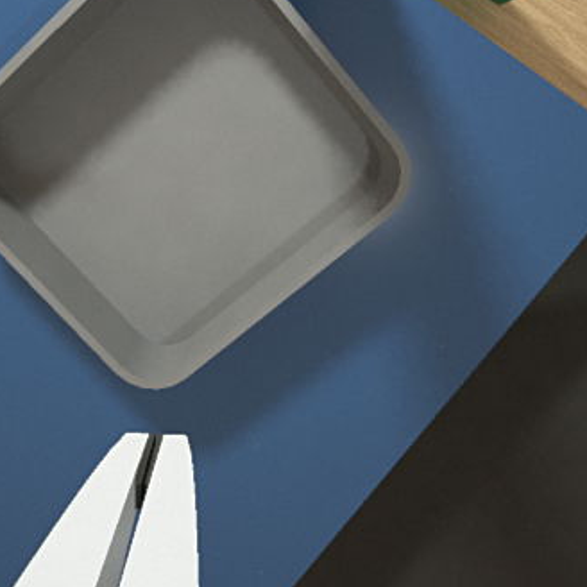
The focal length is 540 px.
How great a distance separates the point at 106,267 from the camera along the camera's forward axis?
0.45 metres

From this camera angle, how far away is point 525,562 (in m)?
0.62

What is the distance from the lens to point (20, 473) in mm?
521

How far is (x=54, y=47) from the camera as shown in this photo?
0.35 meters

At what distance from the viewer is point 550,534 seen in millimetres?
614

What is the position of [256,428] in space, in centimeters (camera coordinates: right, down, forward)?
(-3.6, 12.2, 51.8)

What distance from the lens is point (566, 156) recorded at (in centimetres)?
45.1

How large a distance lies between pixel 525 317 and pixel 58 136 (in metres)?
0.68

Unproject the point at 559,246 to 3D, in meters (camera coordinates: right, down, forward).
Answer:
(0.220, -0.043, 0.476)

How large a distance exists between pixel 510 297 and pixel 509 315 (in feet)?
0.05

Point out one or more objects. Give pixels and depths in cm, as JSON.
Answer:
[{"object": "bin", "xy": [172, 153], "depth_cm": 42.5}]

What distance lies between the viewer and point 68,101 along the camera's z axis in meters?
0.40

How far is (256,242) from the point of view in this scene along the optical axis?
0.46 metres
